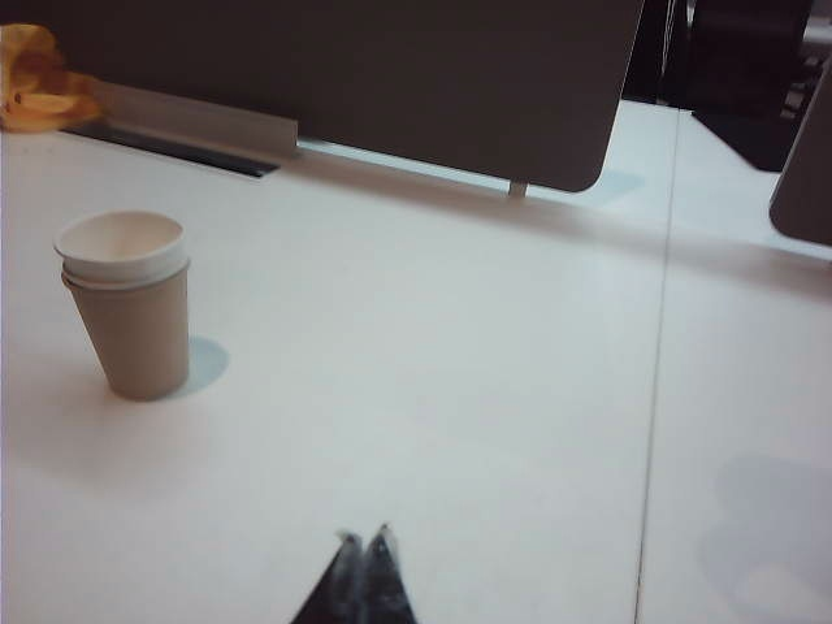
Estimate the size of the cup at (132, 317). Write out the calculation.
True size ≈ 13.1 cm
Opposite edges: (114, 212), (147, 400)
Size in pixels = √((147 - 114)² + (400 - 212)²) = 191 px
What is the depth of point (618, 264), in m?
0.67
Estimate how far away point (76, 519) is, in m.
0.33
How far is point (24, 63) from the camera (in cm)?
89.2
